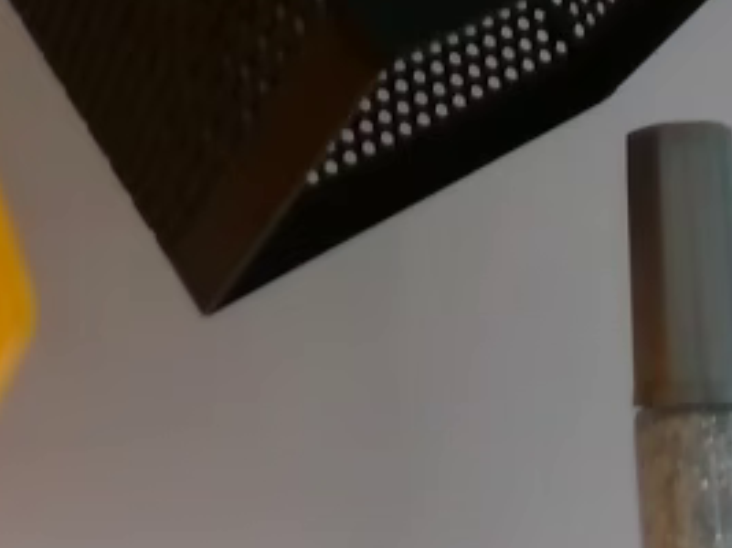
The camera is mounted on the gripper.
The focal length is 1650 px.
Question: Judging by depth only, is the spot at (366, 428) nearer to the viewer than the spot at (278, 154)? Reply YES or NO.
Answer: NO

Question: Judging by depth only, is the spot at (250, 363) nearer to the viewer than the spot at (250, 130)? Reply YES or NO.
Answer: NO

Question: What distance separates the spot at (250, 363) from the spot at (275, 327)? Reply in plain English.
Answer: approx 0.9 centimeters

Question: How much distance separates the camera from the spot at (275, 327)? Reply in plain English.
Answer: Roughly 31.8 centimeters from the viewpoint.

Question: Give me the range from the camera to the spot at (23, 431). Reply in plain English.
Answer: It's 29.8 centimeters away.

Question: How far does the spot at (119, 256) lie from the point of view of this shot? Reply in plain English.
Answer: Depth: 31.4 centimeters.

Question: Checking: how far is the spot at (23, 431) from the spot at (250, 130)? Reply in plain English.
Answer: 14.2 centimeters

